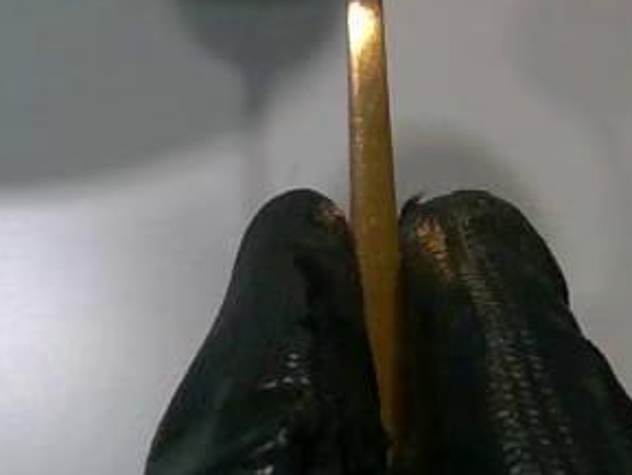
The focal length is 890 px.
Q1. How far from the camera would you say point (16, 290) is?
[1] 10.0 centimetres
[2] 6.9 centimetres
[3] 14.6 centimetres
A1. 3

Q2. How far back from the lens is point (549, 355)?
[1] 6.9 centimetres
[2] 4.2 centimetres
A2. 1

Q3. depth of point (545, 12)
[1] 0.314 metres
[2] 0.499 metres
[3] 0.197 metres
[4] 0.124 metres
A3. 3

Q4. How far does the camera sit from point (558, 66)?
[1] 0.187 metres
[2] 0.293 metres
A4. 1

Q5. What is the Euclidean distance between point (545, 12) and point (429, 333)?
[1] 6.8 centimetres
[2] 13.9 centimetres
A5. 2

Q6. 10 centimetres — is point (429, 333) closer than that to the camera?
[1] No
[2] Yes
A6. 2

